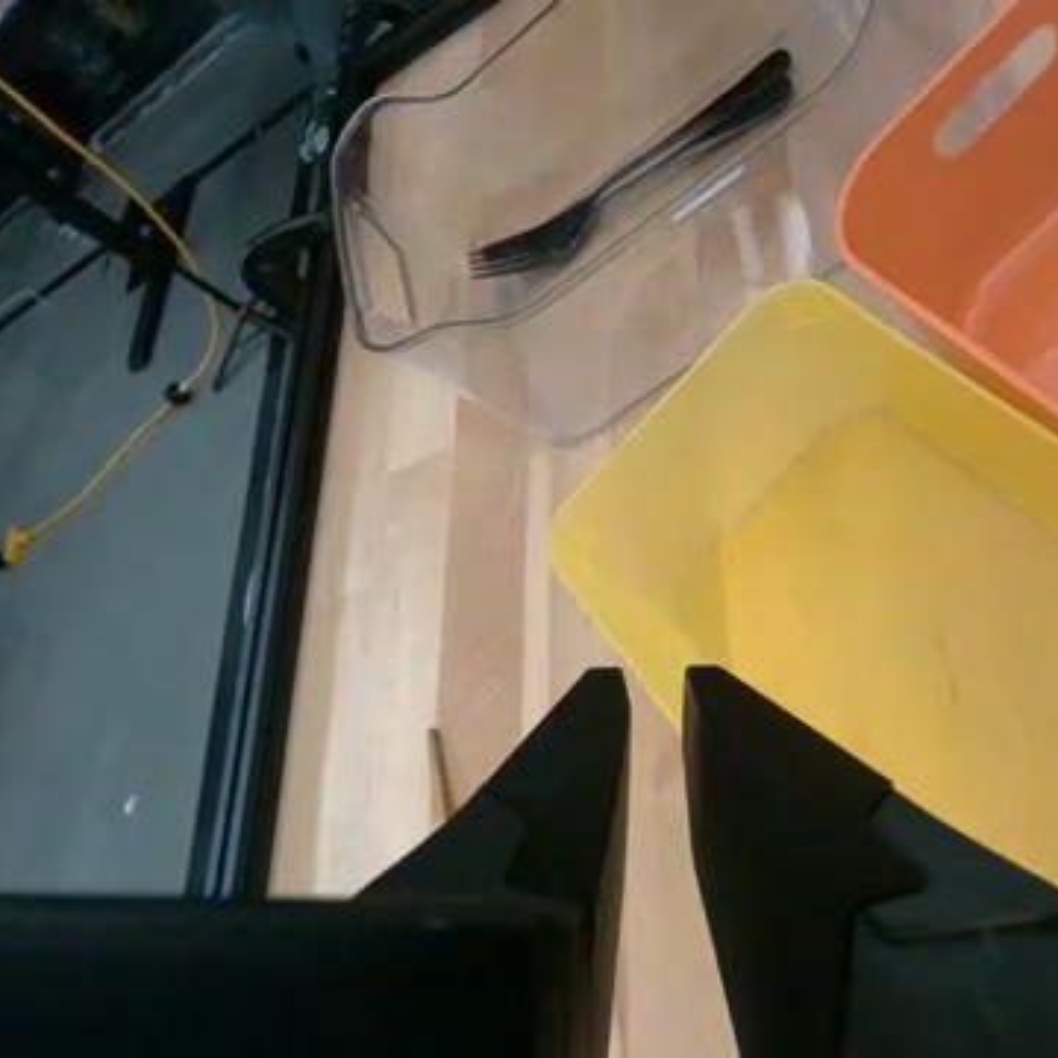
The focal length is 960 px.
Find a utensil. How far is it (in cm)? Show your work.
Position in the image: (759, 98)
Edge pixels: (487, 279), (790, 77)
Apparent size = sqrt((790 - 487)**2 + (279 - 77)**2) = 364 px
Real size ~ 17.9 cm
Depth = focal length * real size / apparent size = 960 * 17.9 / 364 = 47.2 cm
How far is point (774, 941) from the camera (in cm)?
7.4
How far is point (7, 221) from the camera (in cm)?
422.4
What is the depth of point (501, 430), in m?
0.47
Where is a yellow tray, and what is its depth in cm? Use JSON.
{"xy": [841, 539], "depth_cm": 33.7}
